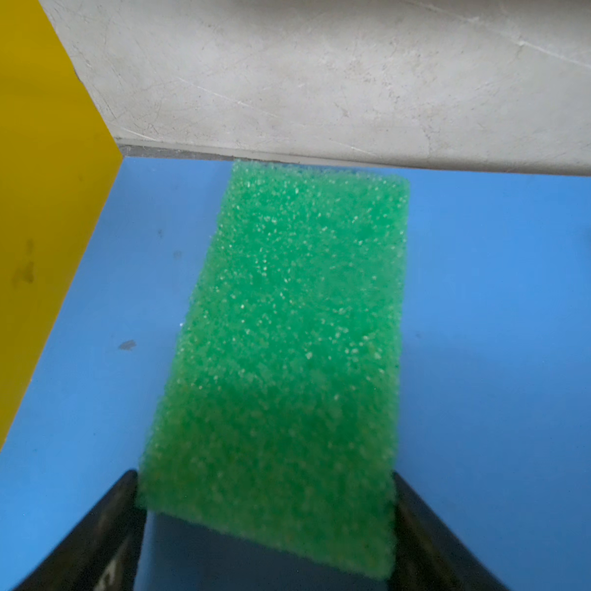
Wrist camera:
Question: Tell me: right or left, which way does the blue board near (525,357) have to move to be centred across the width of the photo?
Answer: left

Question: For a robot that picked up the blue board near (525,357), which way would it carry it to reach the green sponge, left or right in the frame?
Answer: left

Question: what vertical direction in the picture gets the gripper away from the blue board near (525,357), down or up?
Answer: down

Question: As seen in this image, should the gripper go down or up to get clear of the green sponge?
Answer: down

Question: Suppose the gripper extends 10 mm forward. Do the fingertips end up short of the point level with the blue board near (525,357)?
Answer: Yes.

